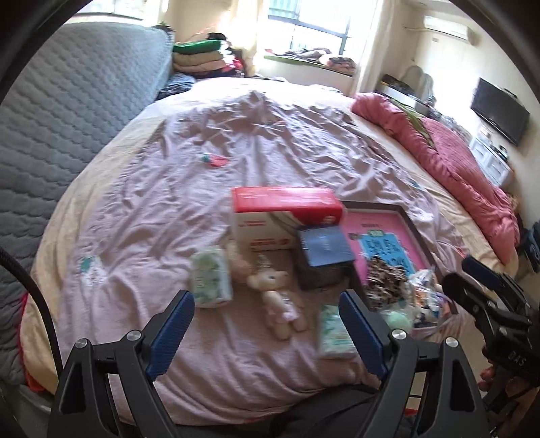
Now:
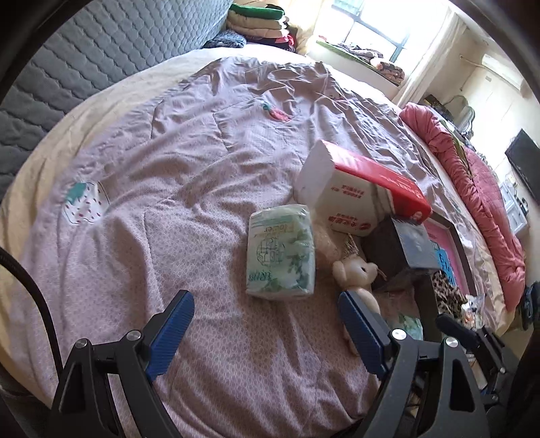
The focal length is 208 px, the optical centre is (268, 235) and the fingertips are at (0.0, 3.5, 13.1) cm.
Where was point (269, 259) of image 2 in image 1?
[201, 284]
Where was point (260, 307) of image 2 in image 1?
[206, 313]
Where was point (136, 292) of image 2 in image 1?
[134, 317]
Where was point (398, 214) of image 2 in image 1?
[307, 225]
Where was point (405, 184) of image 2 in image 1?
[314, 196]
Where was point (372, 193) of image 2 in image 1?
[272, 219]
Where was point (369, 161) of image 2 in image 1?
[275, 190]
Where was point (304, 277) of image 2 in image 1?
[219, 291]
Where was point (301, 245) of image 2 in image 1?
[216, 271]
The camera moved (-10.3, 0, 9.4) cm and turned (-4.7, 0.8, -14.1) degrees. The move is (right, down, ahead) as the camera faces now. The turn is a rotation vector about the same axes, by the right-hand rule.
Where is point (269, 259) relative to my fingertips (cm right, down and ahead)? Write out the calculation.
Same point in image 1: (201, 284)
Lens distortion: too large to triangulate
Depth ≈ 16.8 cm
Right of the camera = (x − centre x) × depth / focal length = (269 − 268) × 16.8 / 208 = 0.1 cm
Down from the camera = (y − centre y) × depth / focal length = (259 − 235) × 16.8 / 208 = 1.9 cm
Offset = (right, down, depth) − fingertips = (0.1, 1.9, 16.8) − (0.0, 3.5, 13.1) = (0.1, -1.6, 3.7) cm
Between the fingers? no
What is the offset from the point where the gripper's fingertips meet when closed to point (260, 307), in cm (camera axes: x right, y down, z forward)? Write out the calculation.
Same point in image 1: (206, 313)
Lens distortion: too large to triangulate
Depth ≈ 16.8 cm
Right of the camera ≈ -0.6 cm
Down from the camera ≈ 6.1 cm
Offset = (right, down, depth) − fingertips = (-0.6, 6.1, 16.8) − (0.0, 3.5, 13.1) = (-0.6, 2.6, 3.7) cm
Between the fingers? no
